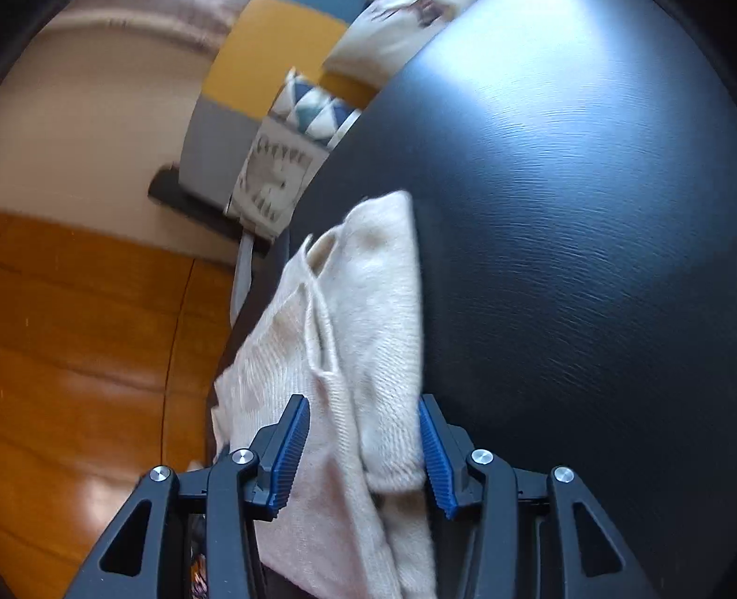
The scene depth at point 149,266 is 112.1 cm.
The distance from the camera to point 183,373 is 96.2 cm.
The estimated distance from point 149,266 to point 283,84 is 108.4 cm.
Measured point to point, point 568,212 and point 415,191 are 10.2 cm apart.
Going straight from point 183,373 to point 397,503 covers 115.5 cm.
Of point 568,212 and point 415,191, the lower depth value goes to point 568,212.
Point 567,423 sits 7.0 cm from the camera.
The range from the camera to point 397,503 is 10.8 cm.
